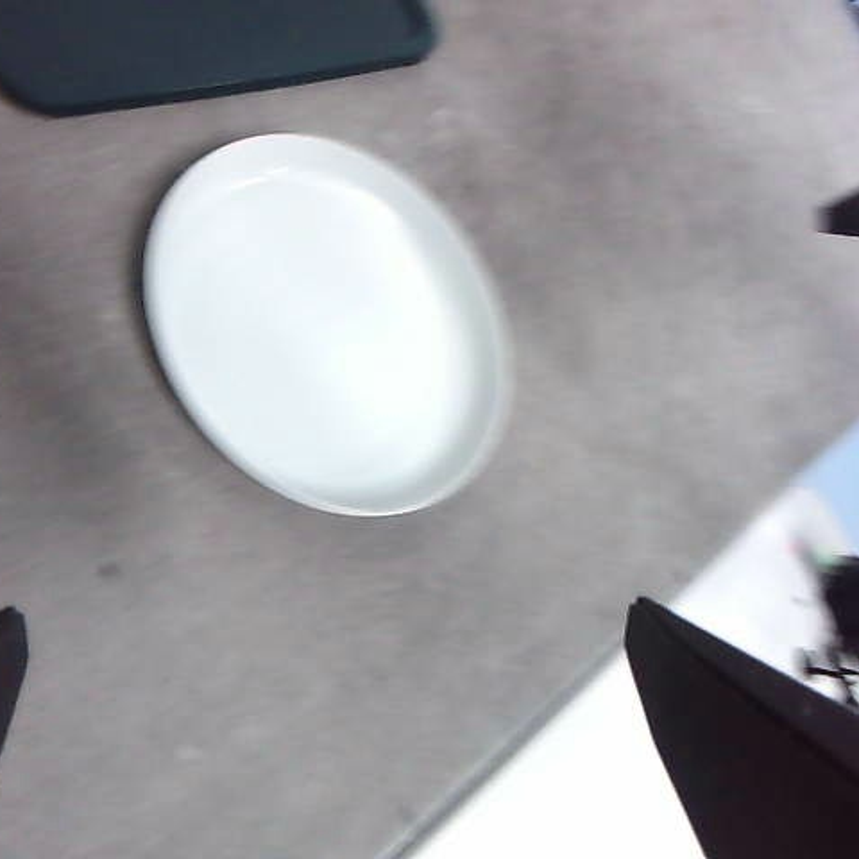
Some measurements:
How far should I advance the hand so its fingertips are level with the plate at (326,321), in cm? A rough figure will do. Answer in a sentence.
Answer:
The approach depth from the fingertips to the plate at (326,321) is about 28 centimeters.
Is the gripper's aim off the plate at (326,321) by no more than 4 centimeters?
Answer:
yep
